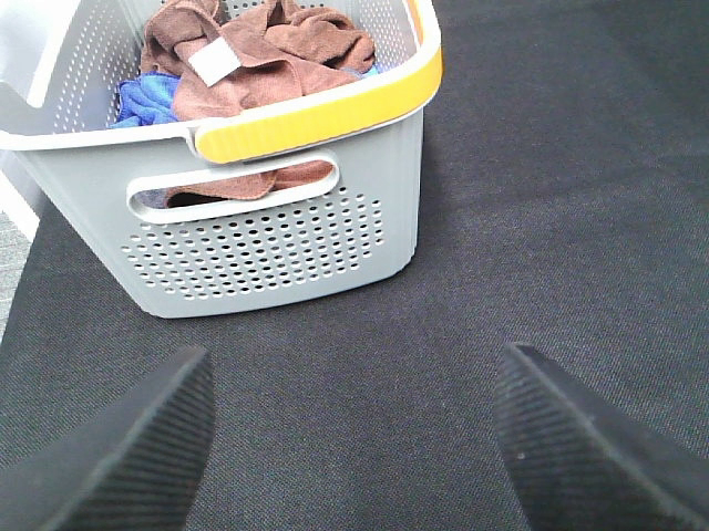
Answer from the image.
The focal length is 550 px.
For this frame, decide whether the end effector is aligned with the reddish-brown towel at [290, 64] to within 3.3cm. no
vertical offset of the small white tag from the tool axis in the gripper's own frame? up: 5.2cm
Is the gripper's aim off the grey perforated basket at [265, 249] by no more than 4cm? no
Teleop check — nudging the hand 42cm forward, would it still be short of the grey perforated basket? no
In the direction the gripper is pointing, how far off is the small white tag? 37.0cm
What is the two-direction offset between the gripper axis and the blue cloth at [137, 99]? left: 18.5cm, up: 1.7cm
Determine if the small white tag is positioned left of the end effector. yes
